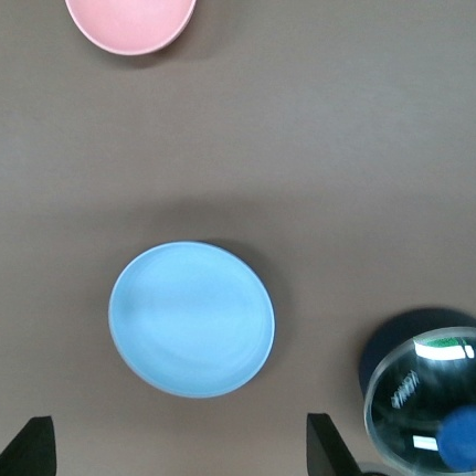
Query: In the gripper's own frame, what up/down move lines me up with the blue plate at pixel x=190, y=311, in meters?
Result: 0.035 meters down.
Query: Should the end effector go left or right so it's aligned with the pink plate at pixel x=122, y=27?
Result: Left.
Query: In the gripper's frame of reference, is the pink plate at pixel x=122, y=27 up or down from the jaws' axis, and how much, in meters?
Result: 0.274 meters up.
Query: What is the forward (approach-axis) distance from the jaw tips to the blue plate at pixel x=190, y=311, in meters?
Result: 0.348 meters.
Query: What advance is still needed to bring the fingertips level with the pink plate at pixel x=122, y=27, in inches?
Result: 12.2 inches.
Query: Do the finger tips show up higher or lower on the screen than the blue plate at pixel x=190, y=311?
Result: Lower.
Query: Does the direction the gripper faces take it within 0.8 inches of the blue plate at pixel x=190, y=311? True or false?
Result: False.
